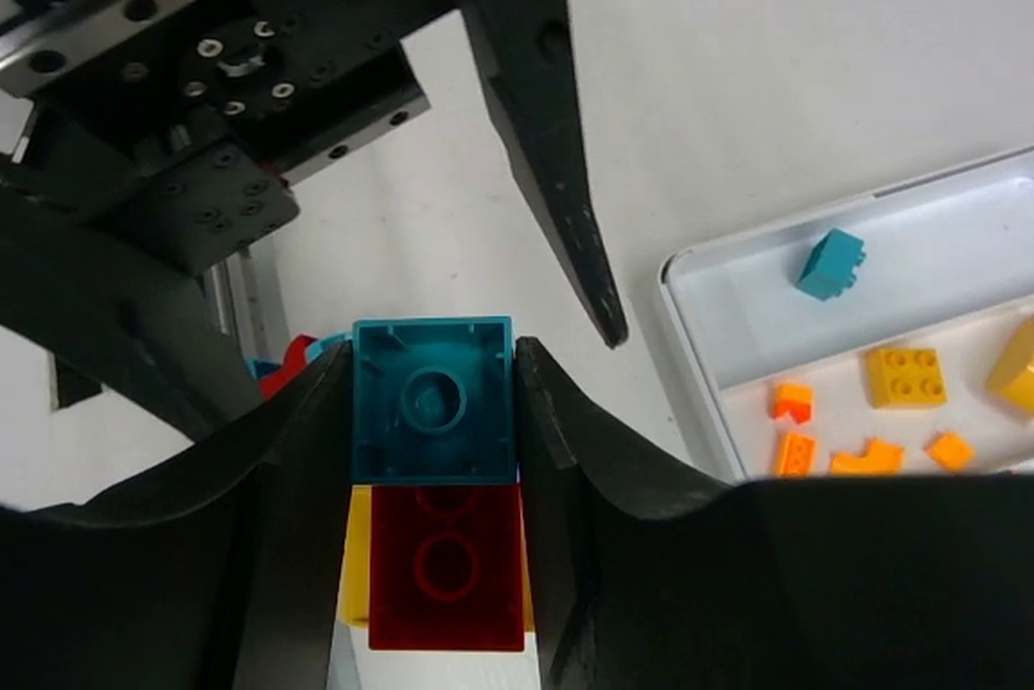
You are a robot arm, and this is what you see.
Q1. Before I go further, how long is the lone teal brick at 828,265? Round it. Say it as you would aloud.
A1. Four centimetres

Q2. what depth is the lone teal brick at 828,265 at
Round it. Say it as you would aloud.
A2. Forty-one centimetres

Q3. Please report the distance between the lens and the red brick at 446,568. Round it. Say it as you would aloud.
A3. Fifteen centimetres

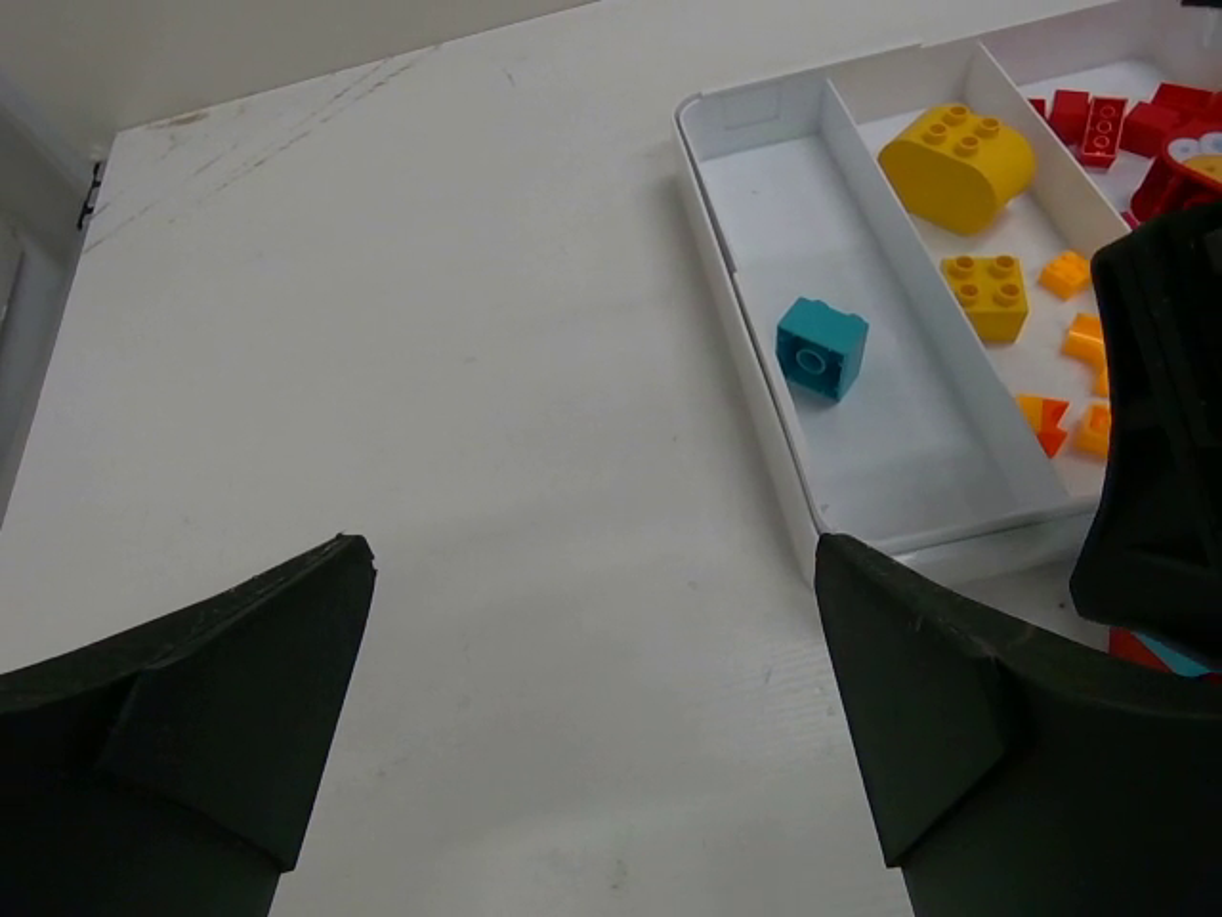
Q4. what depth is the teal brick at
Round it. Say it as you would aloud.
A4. Twenty-nine centimetres

